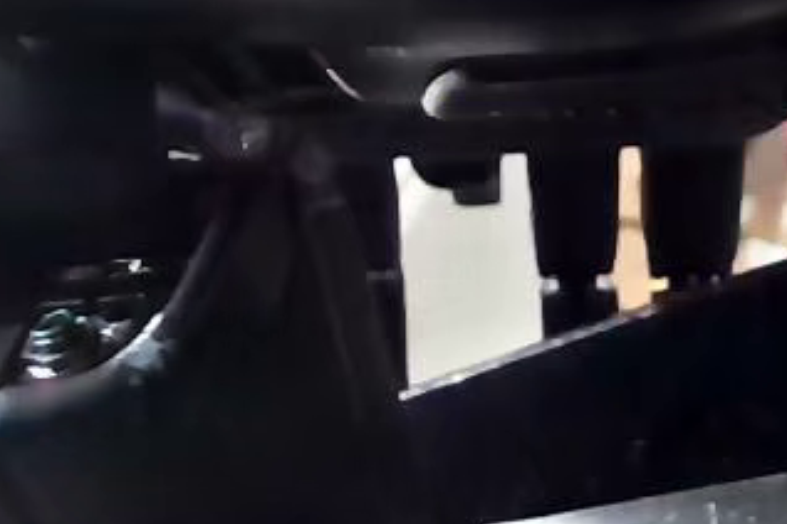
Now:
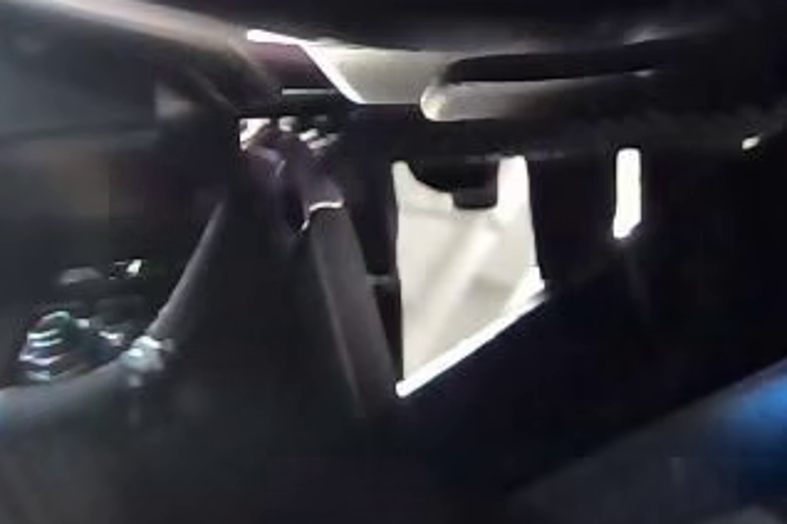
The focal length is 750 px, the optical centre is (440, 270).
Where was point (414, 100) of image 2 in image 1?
on the gripper
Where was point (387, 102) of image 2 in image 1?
on the gripper
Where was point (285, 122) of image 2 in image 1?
on the gripper
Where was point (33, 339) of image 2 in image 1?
on the gripper
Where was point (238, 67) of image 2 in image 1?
on the gripper
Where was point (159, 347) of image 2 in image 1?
on the gripper
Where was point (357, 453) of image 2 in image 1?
on the gripper
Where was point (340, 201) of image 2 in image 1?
on the gripper
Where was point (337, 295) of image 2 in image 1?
on the gripper
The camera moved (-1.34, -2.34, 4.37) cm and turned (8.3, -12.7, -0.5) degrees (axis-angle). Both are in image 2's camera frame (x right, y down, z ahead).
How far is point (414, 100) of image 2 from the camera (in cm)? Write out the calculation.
Match in image 1: it moves with the camera, so can't triangulate
Estimated depth ≈ 7.2 cm
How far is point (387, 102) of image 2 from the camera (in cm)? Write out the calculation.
Match in image 1: it moves with the camera, so can't triangulate
Estimated depth ≈ 7.2 cm
